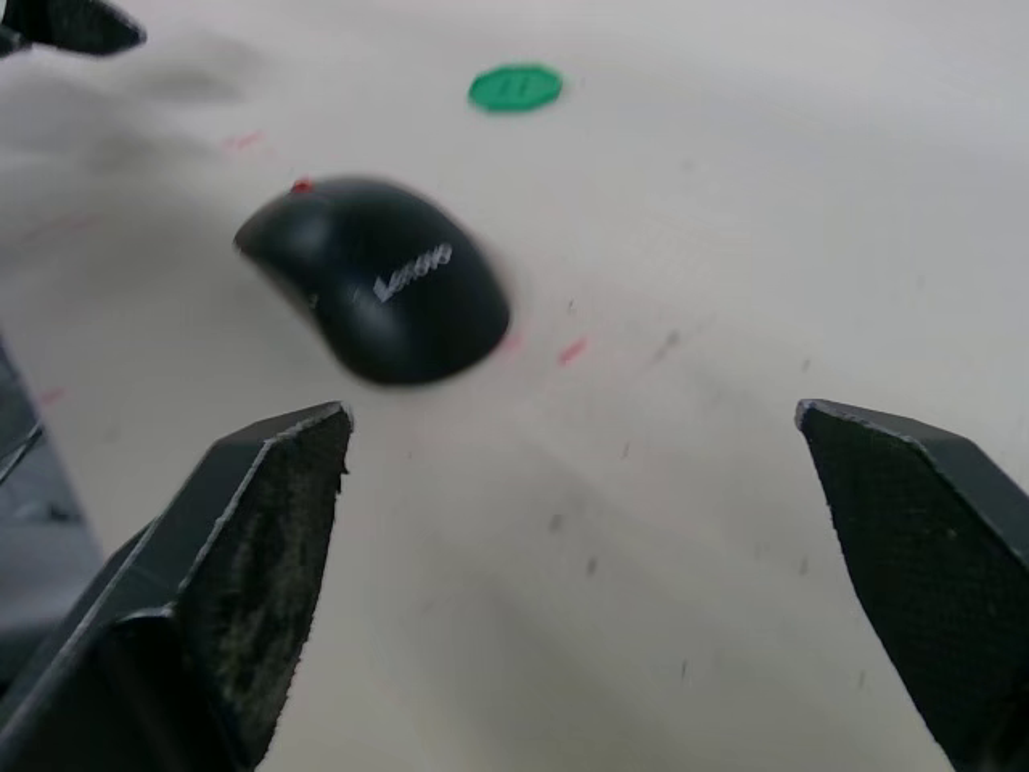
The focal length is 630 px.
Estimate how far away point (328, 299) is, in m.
0.193
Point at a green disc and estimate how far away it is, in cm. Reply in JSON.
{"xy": [516, 87], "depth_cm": 30.6}
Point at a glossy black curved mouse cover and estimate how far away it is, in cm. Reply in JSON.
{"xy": [397, 288], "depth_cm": 18.8}
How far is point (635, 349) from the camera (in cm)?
18.8
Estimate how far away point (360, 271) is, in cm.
19.2
